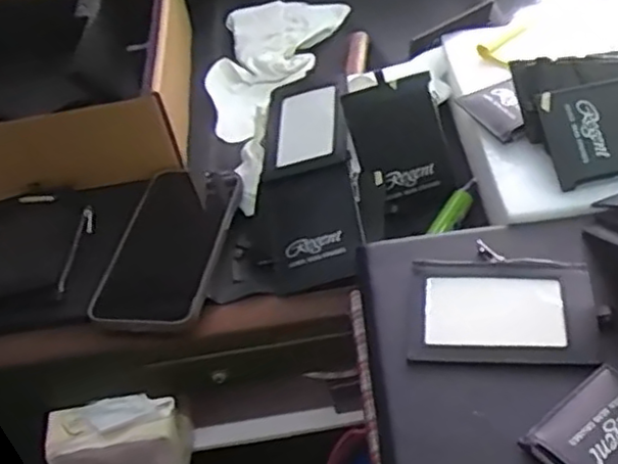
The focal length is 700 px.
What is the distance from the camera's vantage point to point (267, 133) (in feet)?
1.99

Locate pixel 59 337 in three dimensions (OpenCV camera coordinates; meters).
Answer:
(-0.180, 0.077, 0.527)

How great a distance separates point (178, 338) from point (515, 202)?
0.846 feet

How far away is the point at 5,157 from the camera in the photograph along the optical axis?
58.7cm

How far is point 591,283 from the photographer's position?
1.329 feet

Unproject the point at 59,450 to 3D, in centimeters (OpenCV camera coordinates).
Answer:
(-18.0, 15.9, 52.5)

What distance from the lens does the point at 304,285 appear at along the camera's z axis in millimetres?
521

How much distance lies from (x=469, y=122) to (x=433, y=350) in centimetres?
23.0

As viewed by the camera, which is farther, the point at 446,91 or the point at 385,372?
the point at 446,91

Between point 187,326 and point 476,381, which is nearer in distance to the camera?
point 476,381

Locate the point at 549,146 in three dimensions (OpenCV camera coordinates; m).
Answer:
(0.169, -0.060, 0.475)

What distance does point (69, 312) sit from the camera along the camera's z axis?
531mm

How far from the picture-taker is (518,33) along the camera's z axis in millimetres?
607

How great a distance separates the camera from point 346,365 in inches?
21.19

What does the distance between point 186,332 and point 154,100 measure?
0.19 m

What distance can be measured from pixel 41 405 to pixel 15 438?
0.126ft

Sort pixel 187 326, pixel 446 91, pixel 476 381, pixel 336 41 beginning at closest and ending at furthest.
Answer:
pixel 476 381 < pixel 187 326 < pixel 446 91 < pixel 336 41

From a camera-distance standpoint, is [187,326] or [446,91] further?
[446,91]

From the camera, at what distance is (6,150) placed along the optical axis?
58.3 centimetres

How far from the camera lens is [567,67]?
19.07 inches

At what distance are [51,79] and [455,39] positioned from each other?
37.9 centimetres

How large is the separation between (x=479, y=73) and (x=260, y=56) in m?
0.26

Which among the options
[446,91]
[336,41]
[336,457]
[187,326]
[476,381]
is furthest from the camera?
[336,41]
